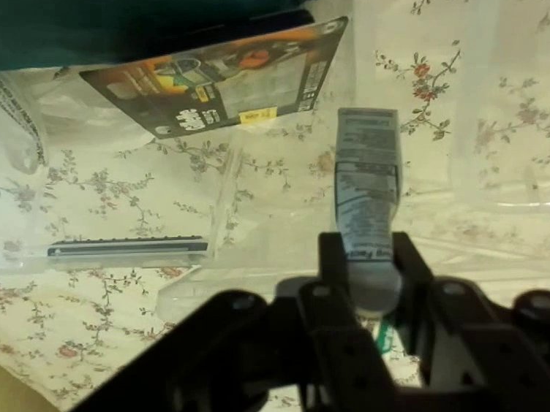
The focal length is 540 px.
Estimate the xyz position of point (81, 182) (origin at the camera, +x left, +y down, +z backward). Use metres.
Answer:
(0.246, -0.030, -0.678)

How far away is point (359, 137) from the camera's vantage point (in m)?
0.184

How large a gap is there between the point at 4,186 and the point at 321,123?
1.352 feet

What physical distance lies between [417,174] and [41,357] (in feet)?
2.552

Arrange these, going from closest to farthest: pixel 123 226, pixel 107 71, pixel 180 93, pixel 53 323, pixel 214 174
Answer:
pixel 107 71 → pixel 180 93 → pixel 214 174 → pixel 123 226 → pixel 53 323

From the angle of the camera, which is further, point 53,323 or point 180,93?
point 53,323

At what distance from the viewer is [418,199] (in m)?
0.672

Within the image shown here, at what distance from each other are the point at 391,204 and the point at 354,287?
0.031 m

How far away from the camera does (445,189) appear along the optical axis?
0.656 m

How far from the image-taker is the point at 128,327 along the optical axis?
918 mm

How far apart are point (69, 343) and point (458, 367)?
97.0 cm

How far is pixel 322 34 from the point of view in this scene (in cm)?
27.1

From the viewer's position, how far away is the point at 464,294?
127 millimetres

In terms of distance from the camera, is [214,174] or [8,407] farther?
[8,407]

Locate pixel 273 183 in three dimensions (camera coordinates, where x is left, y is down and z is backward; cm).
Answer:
(0.2, -2.8, -66.8)

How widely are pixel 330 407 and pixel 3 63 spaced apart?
28.0 centimetres

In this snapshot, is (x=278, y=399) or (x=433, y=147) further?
(x=278, y=399)

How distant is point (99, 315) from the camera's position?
0.893 meters

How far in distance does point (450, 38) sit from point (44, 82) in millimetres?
358

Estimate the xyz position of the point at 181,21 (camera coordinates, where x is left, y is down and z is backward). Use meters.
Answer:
(0.048, -0.094, -0.272)

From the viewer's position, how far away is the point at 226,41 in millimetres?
257

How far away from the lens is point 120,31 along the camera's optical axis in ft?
0.889

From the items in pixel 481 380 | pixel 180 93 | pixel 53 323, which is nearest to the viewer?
pixel 481 380
